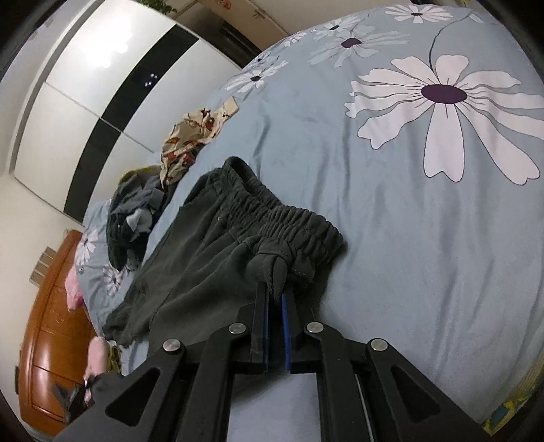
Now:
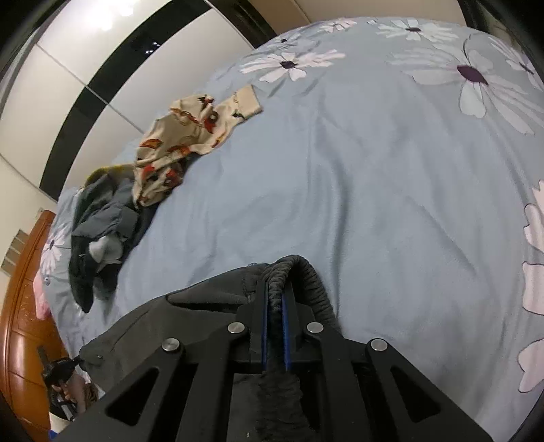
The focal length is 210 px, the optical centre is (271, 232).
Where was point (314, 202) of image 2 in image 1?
[255, 135]
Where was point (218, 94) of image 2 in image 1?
[212, 107]
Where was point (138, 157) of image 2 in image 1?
[163, 151]
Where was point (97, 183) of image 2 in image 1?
[129, 181]
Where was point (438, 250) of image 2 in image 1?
[301, 124]
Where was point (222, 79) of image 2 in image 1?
[215, 97]
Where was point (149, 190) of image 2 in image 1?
[172, 171]
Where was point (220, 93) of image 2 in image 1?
[214, 106]
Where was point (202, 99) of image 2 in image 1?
[203, 111]
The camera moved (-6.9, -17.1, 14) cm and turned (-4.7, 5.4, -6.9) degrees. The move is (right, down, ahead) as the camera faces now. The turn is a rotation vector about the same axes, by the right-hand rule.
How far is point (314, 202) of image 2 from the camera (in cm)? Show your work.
In image 1: (255, 135)
Lens distortion: too large to triangulate
Depth ~ 17.0 cm
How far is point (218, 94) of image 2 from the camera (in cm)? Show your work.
In image 1: (212, 107)
Lens distortion: too large to triangulate
Depth ~ 37.2 cm
